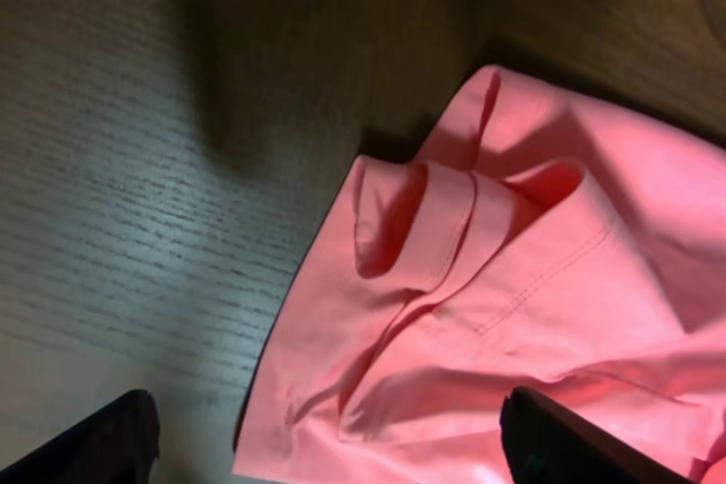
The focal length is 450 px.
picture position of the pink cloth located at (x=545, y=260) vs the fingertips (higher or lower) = higher
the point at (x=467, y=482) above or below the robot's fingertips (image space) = below
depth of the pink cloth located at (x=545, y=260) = 0.150 metres
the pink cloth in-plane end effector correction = 0.072 metres right, 0.004 metres up
